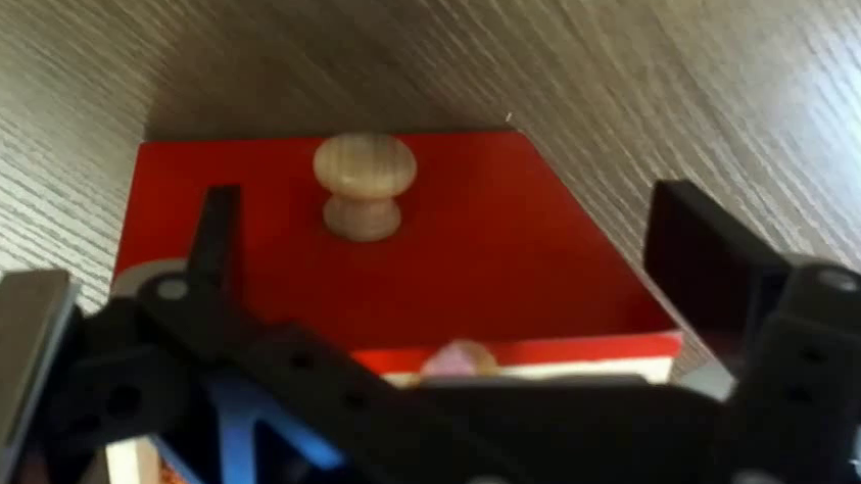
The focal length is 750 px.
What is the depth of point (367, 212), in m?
0.182
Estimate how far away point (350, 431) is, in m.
0.081
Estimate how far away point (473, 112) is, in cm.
22.9
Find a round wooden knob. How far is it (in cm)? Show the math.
Pixel: (365, 163)
Edge pixels: (325, 187), (408, 187)
Span in pixels = 408 - 325 = 83 px
True span ≈ 2.0 cm
Distance from the camera = focal length * true span / span in pixels = 750 * 2.0 / 83 = 18.1 cm
